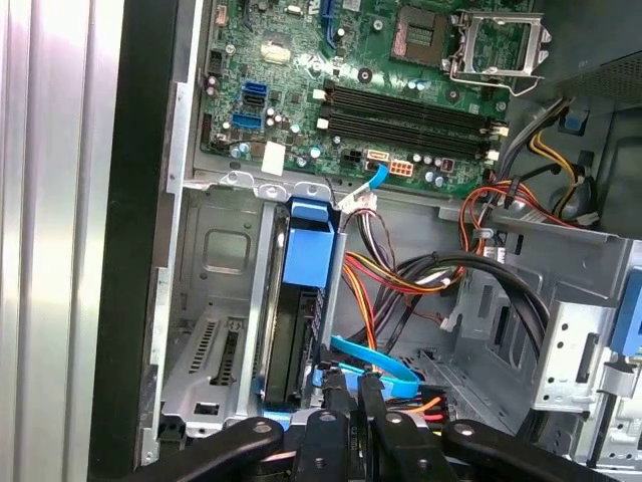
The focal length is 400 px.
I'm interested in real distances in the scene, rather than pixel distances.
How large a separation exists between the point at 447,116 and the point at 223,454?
31.5 cm

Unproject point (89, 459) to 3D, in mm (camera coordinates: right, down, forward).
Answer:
(-104, 96, 177)

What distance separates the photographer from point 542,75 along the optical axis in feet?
1.037

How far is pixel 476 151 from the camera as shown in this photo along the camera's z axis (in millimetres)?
340

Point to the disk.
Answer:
(296, 327)

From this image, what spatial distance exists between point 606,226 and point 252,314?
34.5 cm

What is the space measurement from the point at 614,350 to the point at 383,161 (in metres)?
0.204

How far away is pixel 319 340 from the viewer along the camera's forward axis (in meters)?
0.208

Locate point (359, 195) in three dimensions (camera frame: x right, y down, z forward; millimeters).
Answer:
(28, -37, 289)

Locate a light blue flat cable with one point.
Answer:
(373, 359)

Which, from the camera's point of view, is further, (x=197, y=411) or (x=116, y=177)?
(x=197, y=411)

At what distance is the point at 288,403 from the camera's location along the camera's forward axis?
0.683 feet

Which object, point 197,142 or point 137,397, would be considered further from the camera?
point 197,142

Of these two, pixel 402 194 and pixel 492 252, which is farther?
pixel 402 194

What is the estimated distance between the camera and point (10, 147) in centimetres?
31.4

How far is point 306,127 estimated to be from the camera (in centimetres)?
32.4

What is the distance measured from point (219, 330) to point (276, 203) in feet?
0.550

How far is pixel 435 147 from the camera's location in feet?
1.103

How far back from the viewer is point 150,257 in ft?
0.549
